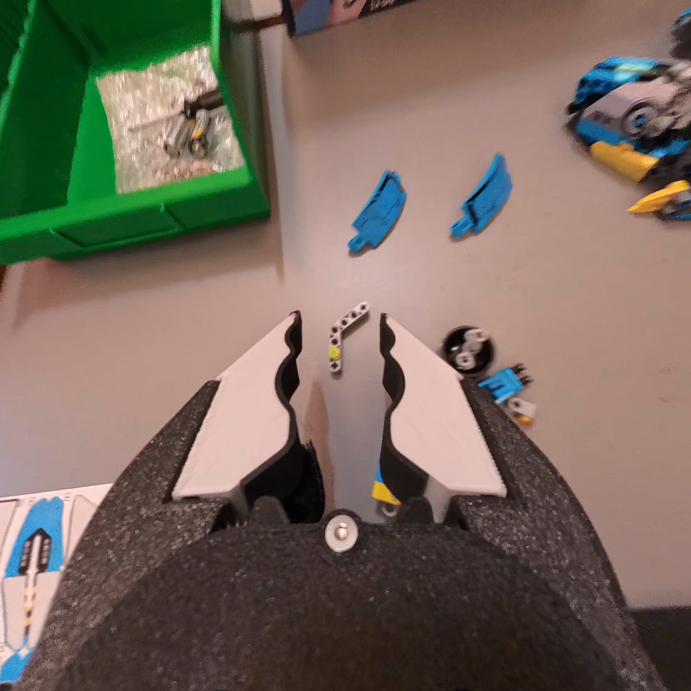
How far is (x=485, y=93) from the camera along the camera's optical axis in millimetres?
240

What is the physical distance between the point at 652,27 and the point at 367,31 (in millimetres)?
238

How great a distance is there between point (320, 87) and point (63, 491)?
1.240 feet

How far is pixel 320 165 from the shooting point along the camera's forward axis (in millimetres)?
241

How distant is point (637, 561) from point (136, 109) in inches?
18.74

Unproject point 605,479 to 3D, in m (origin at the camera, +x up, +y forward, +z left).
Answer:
(-0.072, 0.156, -0.140)

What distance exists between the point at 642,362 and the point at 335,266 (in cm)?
19.8

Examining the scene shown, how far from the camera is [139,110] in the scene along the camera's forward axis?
0.260 m

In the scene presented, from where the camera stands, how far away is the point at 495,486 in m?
0.063

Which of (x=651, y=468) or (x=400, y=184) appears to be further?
(x=400, y=184)

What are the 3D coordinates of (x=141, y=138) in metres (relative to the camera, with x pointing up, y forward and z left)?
(0.184, 0.257, 0.181)

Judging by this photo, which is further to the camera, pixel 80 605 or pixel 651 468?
pixel 651 468

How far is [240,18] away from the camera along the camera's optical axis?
0.712ft

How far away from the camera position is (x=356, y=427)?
18.0cm

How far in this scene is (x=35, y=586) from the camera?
17.5cm

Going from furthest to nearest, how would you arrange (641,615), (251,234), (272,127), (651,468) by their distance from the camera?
(272,127), (251,234), (651,468), (641,615)

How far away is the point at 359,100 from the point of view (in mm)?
256

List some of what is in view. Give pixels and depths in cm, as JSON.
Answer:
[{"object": "black wheel", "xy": [469, 351], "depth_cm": 15.8}, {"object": "green bin", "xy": [131, 221], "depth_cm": 19.3}, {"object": "small grey bent beam", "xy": [335, 341], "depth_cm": 19.3}]
